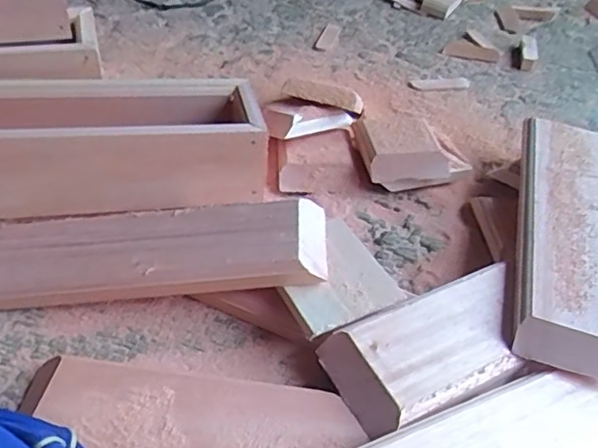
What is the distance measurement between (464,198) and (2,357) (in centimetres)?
60.3

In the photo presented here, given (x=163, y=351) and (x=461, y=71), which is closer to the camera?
(x=163, y=351)

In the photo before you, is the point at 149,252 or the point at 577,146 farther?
the point at 577,146

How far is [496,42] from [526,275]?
753 mm

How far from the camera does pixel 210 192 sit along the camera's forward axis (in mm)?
764

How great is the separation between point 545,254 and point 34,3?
0.734 meters

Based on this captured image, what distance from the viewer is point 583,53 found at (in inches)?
47.66

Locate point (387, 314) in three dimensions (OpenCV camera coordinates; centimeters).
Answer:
(8.8, 9.0, 58.8)

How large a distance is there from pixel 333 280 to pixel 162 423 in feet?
0.708

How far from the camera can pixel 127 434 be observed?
510mm

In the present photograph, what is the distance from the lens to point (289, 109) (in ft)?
2.775

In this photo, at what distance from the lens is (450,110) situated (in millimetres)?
996

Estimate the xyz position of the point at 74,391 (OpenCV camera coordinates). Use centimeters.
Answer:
(-20.1, 15.1, 53.8)

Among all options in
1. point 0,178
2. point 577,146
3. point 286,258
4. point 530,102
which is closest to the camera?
point 286,258

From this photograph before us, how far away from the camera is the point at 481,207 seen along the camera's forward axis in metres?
0.785

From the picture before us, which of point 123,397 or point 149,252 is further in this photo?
point 149,252

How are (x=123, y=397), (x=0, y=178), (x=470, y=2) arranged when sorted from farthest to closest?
(x=470, y=2) → (x=0, y=178) → (x=123, y=397)

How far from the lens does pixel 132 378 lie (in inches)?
21.63

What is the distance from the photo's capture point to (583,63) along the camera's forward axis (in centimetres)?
117.7

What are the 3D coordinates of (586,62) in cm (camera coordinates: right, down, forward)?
(57.8, -32.4, 118.0)

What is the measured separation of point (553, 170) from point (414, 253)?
20.2cm

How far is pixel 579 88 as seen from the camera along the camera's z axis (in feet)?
3.597

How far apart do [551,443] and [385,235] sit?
1.100ft
